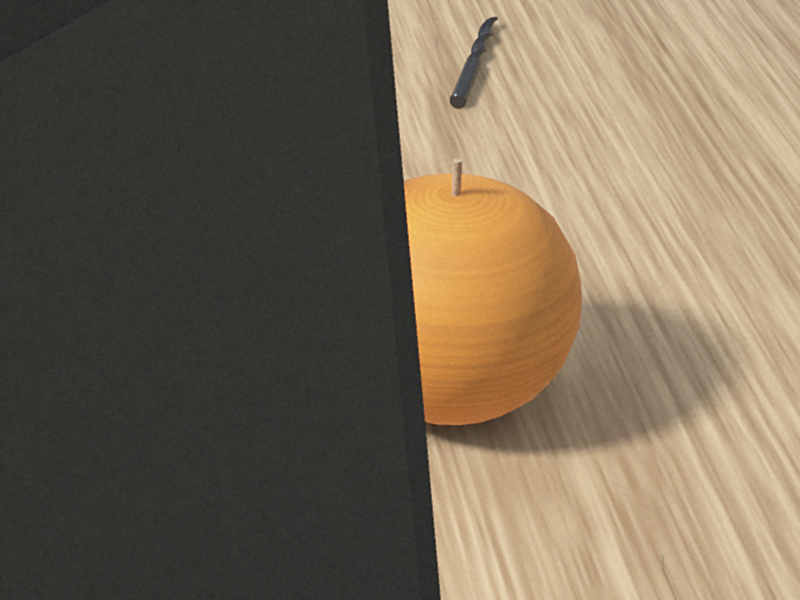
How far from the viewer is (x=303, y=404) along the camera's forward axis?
13.03 inches

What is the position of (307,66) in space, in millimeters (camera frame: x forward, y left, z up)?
(312, 15, 39)

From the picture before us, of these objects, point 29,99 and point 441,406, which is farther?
point 441,406

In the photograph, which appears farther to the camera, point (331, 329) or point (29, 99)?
point (331, 329)

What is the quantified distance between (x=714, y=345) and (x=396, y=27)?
0.801ft

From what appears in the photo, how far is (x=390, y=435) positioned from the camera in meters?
0.362

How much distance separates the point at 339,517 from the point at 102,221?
0.100m

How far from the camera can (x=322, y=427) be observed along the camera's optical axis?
0.338 metres

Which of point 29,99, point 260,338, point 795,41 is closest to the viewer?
point 29,99

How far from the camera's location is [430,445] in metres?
0.514

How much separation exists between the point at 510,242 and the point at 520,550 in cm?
8.0

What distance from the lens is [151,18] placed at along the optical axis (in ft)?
0.893

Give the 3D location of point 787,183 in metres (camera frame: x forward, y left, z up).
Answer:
(0.643, -0.133, 0.040)

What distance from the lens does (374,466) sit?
359 millimetres

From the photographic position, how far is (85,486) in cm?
27.9

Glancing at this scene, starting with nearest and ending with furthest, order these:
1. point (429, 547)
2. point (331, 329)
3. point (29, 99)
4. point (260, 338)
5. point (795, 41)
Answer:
1. point (29, 99)
2. point (260, 338)
3. point (331, 329)
4. point (429, 547)
5. point (795, 41)

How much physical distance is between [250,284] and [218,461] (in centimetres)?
3.0

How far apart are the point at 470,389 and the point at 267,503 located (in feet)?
0.559

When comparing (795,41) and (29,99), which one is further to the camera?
(795,41)

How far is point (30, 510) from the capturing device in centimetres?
26.8

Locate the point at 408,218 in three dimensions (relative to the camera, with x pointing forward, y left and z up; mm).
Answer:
(493, -2, 21)

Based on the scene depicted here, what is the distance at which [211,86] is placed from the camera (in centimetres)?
28.8

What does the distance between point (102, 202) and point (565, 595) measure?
22.8cm
